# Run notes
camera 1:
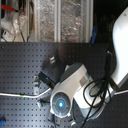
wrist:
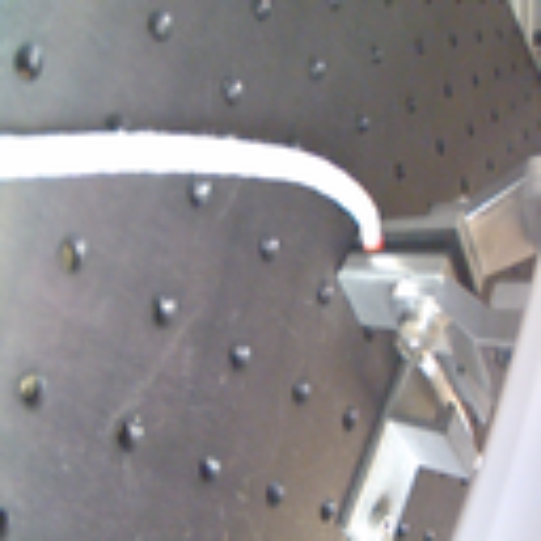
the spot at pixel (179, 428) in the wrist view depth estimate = 4.2 inches
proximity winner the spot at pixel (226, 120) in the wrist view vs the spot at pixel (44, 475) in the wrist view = The spot at pixel (44, 475) in the wrist view
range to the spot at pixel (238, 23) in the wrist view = 4.7 inches
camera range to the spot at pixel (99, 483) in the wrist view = 3.7 inches
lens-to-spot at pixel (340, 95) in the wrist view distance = 5.7 inches
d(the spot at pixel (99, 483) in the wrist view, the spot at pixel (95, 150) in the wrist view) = 2.3 inches
